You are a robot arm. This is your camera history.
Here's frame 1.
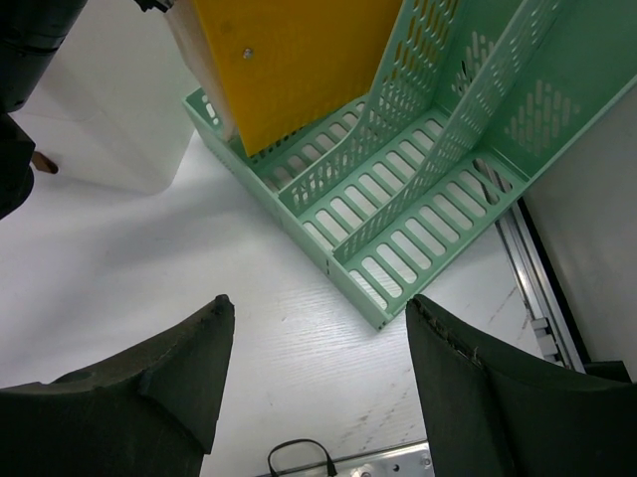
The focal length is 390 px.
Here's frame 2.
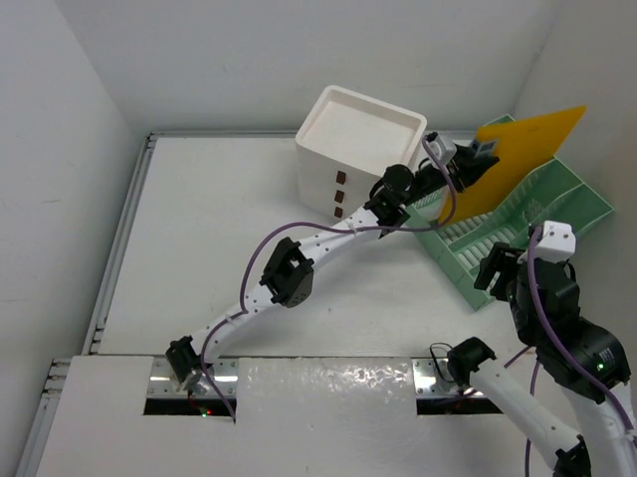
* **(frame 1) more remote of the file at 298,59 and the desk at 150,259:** the desk
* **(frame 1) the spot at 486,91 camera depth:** 31.7 cm
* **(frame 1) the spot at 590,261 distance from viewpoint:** 42.2 cm
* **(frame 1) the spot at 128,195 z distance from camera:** 48.1 cm
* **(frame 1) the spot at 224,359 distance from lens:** 13.4 cm
